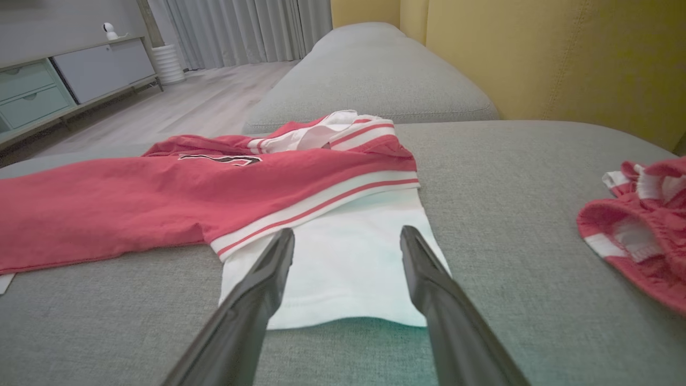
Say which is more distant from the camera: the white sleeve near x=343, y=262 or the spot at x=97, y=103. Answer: spot at x=97, y=103
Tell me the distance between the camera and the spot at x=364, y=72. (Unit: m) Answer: 0.66
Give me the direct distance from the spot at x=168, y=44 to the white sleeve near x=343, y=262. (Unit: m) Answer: 3.73
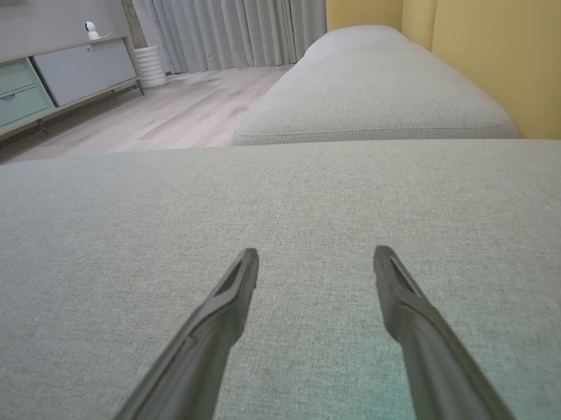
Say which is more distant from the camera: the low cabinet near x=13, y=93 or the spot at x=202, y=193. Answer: low cabinet near x=13, y=93
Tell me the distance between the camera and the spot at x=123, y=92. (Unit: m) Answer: 2.99
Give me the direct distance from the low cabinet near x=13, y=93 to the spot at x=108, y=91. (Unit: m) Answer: 0.74
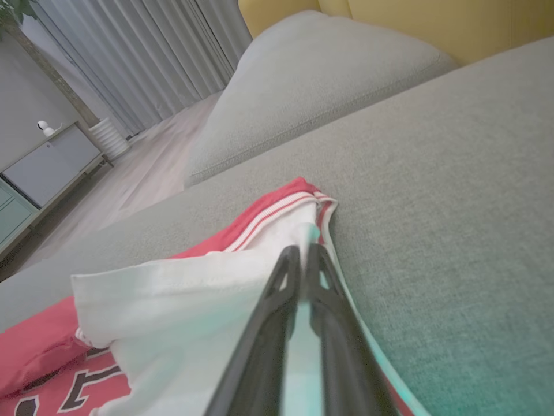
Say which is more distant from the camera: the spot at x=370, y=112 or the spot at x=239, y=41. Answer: spot at x=239, y=41
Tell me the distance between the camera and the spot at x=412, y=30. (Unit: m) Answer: 0.66
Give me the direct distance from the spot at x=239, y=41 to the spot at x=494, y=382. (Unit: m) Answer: 3.57
